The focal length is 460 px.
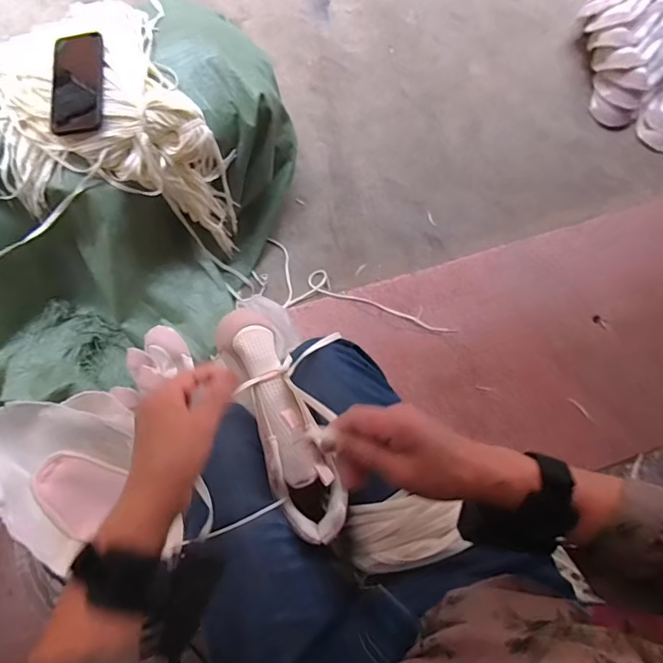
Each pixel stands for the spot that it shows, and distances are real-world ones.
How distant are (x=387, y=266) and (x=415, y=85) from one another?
0.527 metres

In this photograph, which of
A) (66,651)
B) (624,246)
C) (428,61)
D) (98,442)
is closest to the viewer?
(66,651)

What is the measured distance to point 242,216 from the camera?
0.931 metres

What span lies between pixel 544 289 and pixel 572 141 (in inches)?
17.54

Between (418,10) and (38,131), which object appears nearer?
(38,131)

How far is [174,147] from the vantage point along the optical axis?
0.727 metres

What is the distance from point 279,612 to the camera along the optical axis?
1.355 ft

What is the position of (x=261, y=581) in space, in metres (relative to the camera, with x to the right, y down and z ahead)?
(-0.064, 0.228, 0.419)

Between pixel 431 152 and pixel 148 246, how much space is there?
720mm

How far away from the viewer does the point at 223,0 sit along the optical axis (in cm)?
127.3

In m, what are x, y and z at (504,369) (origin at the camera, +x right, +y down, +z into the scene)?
(0.361, 0.080, 0.996)

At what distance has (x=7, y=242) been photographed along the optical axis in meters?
0.766

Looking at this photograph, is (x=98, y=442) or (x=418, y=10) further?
(x=418, y=10)

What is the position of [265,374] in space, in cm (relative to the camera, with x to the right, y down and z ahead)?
(-6.9, 4.4, 47.8)

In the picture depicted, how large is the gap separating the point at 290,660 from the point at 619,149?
135.1 centimetres

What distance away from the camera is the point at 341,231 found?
105.4cm

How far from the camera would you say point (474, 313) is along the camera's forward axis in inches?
39.86

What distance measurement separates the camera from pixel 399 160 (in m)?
1.140

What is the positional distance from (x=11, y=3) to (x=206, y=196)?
3.419ft

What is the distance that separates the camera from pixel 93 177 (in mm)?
721

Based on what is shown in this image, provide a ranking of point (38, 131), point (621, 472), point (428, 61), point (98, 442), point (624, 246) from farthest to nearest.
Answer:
1. point (428, 61)
2. point (624, 246)
3. point (621, 472)
4. point (38, 131)
5. point (98, 442)

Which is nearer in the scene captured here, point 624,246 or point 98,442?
point 98,442

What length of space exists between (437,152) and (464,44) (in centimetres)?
37.4
